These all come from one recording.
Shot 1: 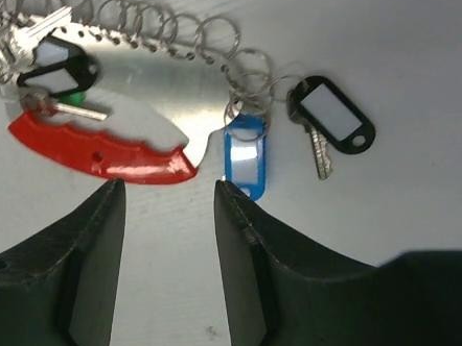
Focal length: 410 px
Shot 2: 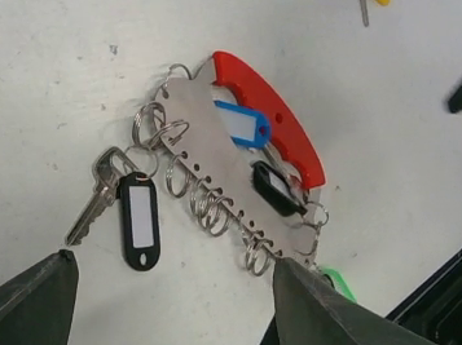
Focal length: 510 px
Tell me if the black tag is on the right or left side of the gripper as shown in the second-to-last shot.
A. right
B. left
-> A
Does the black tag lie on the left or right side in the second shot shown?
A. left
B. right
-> A
